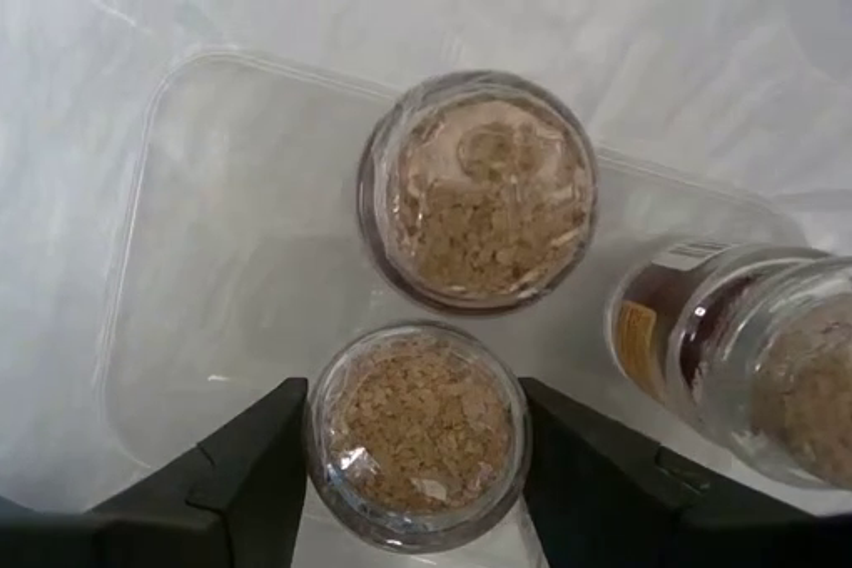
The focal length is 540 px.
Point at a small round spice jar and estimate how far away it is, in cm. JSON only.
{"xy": [418, 443], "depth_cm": 8.3}
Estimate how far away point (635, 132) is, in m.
0.141
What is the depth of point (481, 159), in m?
0.095
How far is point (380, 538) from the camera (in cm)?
8.4
